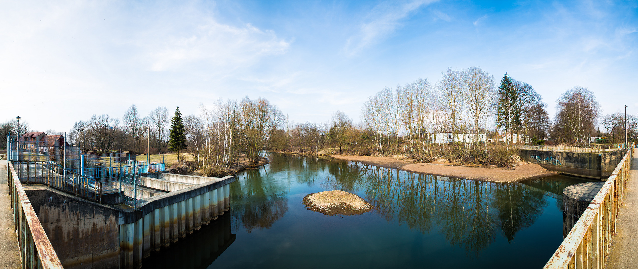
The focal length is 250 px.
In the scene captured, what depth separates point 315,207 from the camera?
46.6ft

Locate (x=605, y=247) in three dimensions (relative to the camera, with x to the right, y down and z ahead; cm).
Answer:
(462, 183, 402)

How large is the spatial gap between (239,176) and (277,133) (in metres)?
31.3

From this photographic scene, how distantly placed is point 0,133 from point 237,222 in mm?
53752

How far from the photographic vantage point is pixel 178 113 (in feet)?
152

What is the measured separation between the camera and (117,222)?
7387 millimetres

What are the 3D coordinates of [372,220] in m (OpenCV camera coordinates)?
(2.65, 4.21, 12.26)

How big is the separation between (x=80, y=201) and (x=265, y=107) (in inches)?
1485

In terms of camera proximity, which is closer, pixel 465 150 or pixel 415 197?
pixel 415 197

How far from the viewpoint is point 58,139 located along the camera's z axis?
71.9 feet

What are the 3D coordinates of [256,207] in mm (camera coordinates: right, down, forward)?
(-3768, 4373, 14938)

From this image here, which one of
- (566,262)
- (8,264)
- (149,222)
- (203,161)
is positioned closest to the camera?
(566,262)

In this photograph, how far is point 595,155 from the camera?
2430cm

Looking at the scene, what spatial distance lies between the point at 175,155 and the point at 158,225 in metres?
32.9

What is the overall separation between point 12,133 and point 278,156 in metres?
40.6

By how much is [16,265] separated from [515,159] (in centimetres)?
3950

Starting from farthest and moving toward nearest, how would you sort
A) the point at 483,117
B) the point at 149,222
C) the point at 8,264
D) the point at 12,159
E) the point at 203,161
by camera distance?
1. the point at 483,117
2. the point at 203,161
3. the point at 12,159
4. the point at 149,222
5. the point at 8,264

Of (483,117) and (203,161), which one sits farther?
(483,117)

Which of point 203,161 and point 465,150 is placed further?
point 465,150

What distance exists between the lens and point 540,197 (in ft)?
54.2

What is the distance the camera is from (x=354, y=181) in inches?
930

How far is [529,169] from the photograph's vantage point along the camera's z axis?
27.2 m

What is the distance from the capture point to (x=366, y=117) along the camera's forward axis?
183ft
